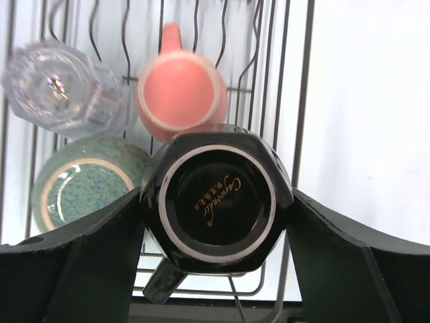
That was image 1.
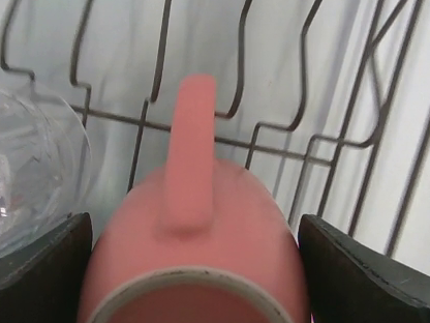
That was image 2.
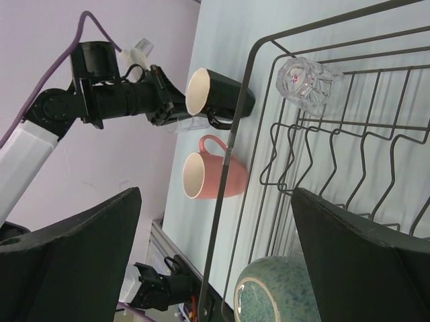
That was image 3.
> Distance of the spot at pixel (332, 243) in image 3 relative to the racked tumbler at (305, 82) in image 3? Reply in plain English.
About 9 inches, straight-line.
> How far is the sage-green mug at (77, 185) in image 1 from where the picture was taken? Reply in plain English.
Depth: 8 inches.
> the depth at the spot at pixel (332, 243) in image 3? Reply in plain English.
Around 4 inches.
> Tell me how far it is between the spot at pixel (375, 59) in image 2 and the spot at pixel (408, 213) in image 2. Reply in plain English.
approx 4 inches
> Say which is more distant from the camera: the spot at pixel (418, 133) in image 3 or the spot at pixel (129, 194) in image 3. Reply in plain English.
It would be the spot at pixel (418, 133) in image 3.
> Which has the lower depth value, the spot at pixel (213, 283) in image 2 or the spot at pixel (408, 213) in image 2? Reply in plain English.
the spot at pixel (213, 283) in image 2
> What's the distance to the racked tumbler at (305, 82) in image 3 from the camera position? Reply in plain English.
That's 11 inches.
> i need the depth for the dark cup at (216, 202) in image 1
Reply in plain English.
Looks like 4 inches.
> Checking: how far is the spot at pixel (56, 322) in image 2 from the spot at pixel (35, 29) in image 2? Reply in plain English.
Straight line: 7 inches.
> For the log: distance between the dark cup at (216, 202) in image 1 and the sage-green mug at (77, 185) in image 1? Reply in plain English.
Approximately 5 inches.
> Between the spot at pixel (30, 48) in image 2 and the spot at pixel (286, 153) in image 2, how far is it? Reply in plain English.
~6 inches
